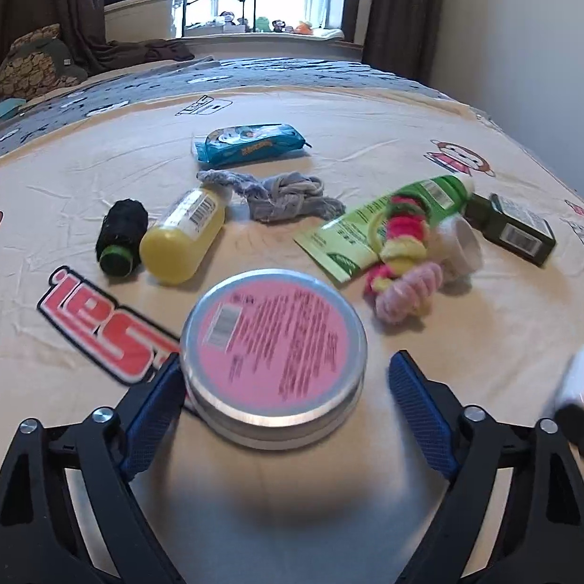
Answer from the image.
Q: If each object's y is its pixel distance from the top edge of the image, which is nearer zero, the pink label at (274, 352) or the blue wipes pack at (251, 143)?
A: The blue wipes pack
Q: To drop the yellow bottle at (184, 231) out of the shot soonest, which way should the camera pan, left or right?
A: Right
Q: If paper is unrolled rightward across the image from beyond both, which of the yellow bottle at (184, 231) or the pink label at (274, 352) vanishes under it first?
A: The yellow bottle
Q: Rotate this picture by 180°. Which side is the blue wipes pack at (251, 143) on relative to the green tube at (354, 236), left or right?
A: Right
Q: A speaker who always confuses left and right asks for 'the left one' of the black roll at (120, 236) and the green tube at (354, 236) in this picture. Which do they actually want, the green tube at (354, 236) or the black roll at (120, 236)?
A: The green tube
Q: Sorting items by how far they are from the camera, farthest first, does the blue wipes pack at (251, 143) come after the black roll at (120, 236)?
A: No
